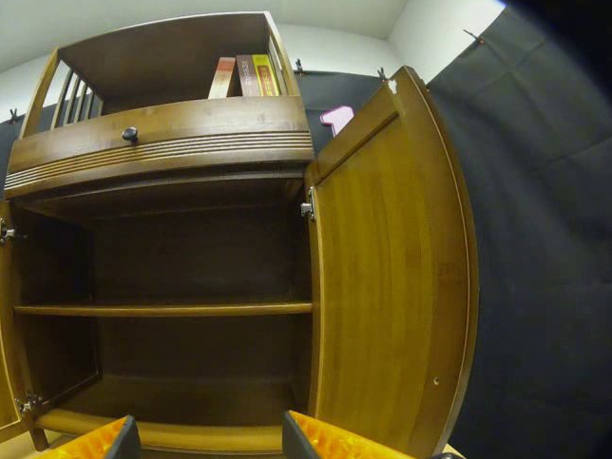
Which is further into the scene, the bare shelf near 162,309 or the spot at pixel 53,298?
The spot at pixel 53,298 sits farther back.
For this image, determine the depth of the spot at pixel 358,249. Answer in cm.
The depth is 31.6 centimeters.
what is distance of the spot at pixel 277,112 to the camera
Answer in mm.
Approximately 488 millimeters.
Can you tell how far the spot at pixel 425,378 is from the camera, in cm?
Maybe 18.1 centimeters.
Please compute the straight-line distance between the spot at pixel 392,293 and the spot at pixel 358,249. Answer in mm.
Around 80 millimeters.
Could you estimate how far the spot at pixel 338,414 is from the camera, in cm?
Somewhere near 31.8 centimeters.
